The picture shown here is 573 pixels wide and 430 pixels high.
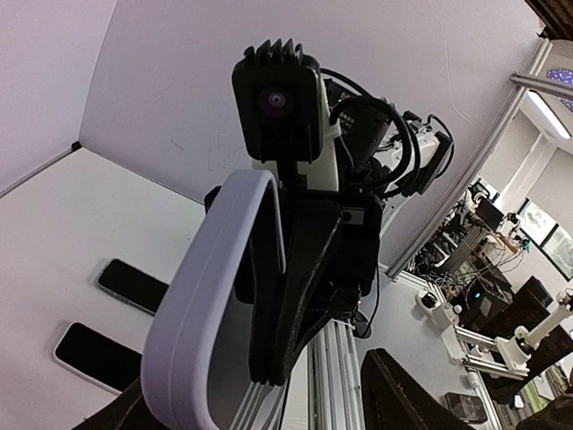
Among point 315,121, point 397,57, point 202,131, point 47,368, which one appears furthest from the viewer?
point 202,131

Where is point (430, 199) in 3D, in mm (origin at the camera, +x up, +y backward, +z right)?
(43, -825, 422)

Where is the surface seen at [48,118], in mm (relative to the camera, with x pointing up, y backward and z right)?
(228, -543, -560)

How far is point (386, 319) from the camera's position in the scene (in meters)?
0.753

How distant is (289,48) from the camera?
0.352ft

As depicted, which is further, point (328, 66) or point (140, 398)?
point (328, 66)

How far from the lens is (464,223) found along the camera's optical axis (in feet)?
10.027

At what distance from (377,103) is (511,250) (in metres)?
3.128

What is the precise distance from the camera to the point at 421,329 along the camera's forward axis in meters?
0.786

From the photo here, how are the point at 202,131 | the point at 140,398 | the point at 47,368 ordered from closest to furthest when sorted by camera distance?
1. the point at 140,398
2. the point at 47,368
3. the point at 202,131

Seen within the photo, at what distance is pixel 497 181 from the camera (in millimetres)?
4367

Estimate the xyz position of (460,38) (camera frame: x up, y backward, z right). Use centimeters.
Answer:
(44.3, -59.7, 44.4)

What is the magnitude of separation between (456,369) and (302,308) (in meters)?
0.853

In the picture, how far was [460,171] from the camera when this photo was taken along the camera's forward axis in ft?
2.549

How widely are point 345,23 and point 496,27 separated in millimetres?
426

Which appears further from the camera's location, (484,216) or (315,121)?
(484,216)

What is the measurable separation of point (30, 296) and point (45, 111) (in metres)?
0.431

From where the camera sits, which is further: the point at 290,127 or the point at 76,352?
the point at 76,352

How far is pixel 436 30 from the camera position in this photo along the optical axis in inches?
23.39

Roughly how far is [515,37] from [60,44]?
112.2cm

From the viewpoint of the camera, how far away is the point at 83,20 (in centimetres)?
47.7

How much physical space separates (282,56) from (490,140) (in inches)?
33.43

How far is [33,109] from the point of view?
469 mm
